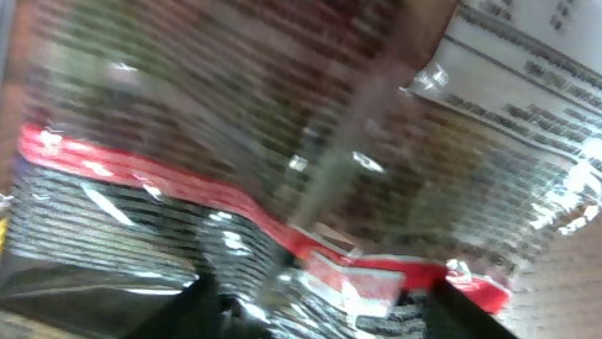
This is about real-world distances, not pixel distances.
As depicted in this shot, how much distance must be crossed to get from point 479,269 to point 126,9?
96 millimetres

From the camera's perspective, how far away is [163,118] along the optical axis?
87 millimetres

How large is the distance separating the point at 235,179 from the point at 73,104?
39 millimetres

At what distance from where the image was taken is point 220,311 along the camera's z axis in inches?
3.91

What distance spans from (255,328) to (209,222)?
0.030 metres

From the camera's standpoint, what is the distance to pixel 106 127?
89mm

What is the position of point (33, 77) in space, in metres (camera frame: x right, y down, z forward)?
(-0.059, -0.021, 0.091)

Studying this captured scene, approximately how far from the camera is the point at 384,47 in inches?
2.93

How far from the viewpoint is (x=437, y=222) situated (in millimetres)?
88

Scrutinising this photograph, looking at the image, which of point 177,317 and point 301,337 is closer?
point 177,317

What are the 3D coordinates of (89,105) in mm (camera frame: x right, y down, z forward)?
(-46, -14, 88)

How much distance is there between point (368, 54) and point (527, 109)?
3.3 centimetres

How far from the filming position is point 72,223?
98 millimetres

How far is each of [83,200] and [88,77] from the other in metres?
0.029

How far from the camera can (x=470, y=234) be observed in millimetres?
89

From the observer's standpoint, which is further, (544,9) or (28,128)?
(28,128)

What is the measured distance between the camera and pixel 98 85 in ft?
0.285

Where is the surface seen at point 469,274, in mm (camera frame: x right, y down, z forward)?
(40, 25, 94)

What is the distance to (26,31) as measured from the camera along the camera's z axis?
0.287ft

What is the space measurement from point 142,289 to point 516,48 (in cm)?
10.0

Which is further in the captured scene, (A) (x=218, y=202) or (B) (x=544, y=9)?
(A) (x=218, y=202)
